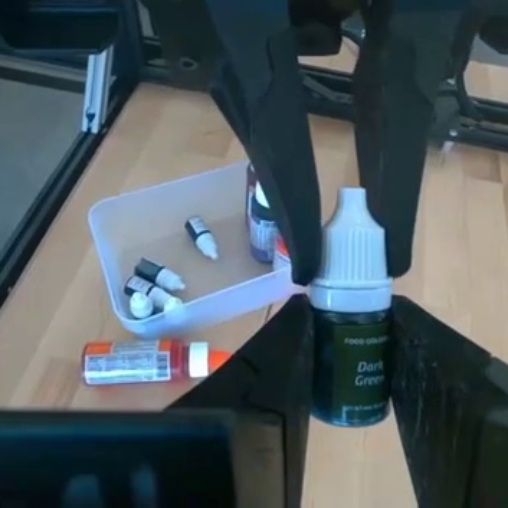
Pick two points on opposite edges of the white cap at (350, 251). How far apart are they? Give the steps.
Real span ≈ 2.8 cm
Edge pixels: (350, 187), (350, 311)
Apparent span = 311 - 187 = 124 px
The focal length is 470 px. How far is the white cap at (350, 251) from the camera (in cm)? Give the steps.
Depth = focal length · real span / apparent span = 470 · 2.8 / 124 = 10.6 cm
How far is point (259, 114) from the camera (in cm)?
9.9
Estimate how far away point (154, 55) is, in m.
0.620
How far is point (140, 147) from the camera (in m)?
0.546
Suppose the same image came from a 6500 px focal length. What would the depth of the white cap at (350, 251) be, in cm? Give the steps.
Depth = focal length · real span / apparent span = 6500 · 2.8 / 124 = 146.8 cm
